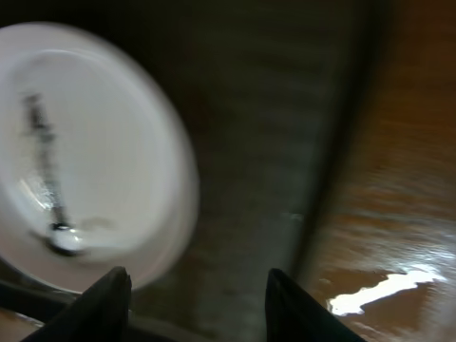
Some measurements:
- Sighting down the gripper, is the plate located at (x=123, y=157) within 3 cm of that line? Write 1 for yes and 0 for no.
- 0
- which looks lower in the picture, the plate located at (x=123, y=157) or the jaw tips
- the jaw tips
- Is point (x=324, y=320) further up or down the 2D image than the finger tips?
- down
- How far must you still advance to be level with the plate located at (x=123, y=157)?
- 12.5 cm
